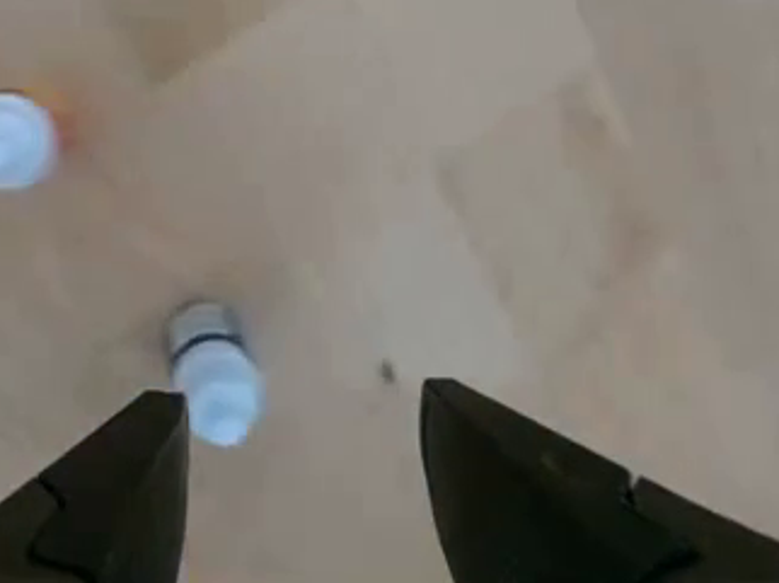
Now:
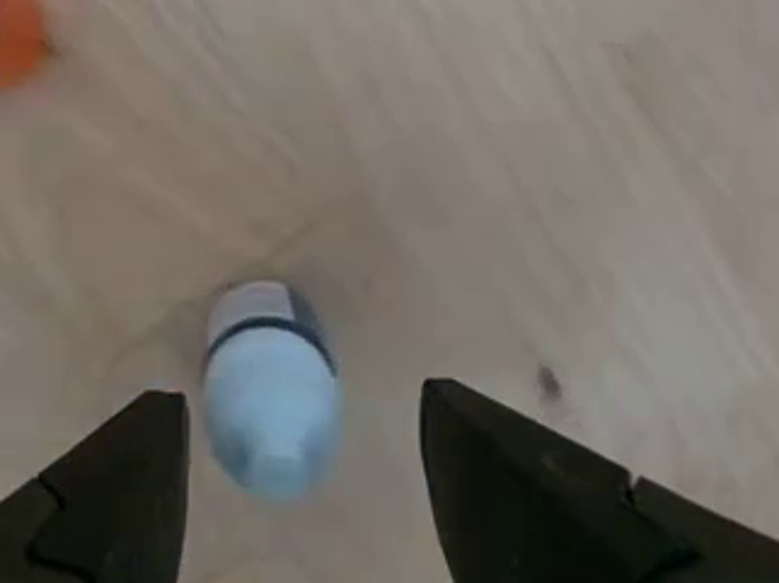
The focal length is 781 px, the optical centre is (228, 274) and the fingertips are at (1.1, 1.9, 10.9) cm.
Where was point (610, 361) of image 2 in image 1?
[428, 359]
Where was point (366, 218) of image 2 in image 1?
[275, 262]
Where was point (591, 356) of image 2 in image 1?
[416, 355]
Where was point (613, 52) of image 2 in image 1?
[433, 168]
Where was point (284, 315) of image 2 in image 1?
[224, 331]
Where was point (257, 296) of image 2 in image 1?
[205, 315]
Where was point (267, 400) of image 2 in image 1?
[218, 393]
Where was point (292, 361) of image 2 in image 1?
[231, 364]
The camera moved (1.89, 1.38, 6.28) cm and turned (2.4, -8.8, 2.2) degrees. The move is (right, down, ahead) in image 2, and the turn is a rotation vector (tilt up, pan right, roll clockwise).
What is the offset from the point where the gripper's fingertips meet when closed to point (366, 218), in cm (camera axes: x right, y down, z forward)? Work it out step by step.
Match in image 1: (275, 262)
Lens distortion: small
With the camera's turn undone = (275, 262) rotated by (-2.4, 8.8, -2.2) degrees = (398, 291)
Parallax in y = 291 - 218 = 73 px
Pixels from centre = 291 - 274 = 17 px
Depth = (focal length * move down - pixels from centre * move ahead) / parallax = (781 * 1.38 - 17 * 6.28) / 73 = (1077.78 - 106.76) / 73 = 971.02 / 73 = 13.3 cm
Right of the camera = (x - centre x) * depth / focal length = (366 - 228) * 13.3 / 781 = 2.4 cm
Down from the camera = (y - centre y) * depth / focal length = (218 - 274) * 13.3 / 781 = -1.0 cm
Offset = (right, down, depth) - fingertips = (2.4, -1.0, 13.3) - (1.1, 1.9, 10.9) = (1.3, -2.9, 2.4) cm
Would closing now pinch that exact spot? no
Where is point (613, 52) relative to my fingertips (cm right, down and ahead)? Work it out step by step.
Match in image 1: (433, 168)
Lens distortion: small
With the camera's turn undone = (433, 168) rotated by (-2.4, 8.8, -2.2) degrees = (562, 186)
Parallax in y = 186 - 52 = 134 px
Pixels from centre = 186 - 274 = -88 px
Depth = (focal length * move down - pixels from centre * move ahead) / parallax = (781 * 1.38 - (-88) * 6.28) / 134 = (1077.78 - (-552.64)) / 134 = 1630.42 / 134 = 12.2 cm
Right of the camera = (x - centre x) * depth / focal length = (613 - 228) * 12.2 / 781 = 6.0 cm
Down from the camera = (y - centre y) * depth / focal length = (52 - 274) * 12.2 / 781 = -3.5 cm
Offset = (right, down, depth) - fingertips = (6.0, -3.5, 12.2) - (1.1, 1.9, 10.9) = (4.9, -5.4, 1.3) cm
Would closing now pinch that exact spot? no
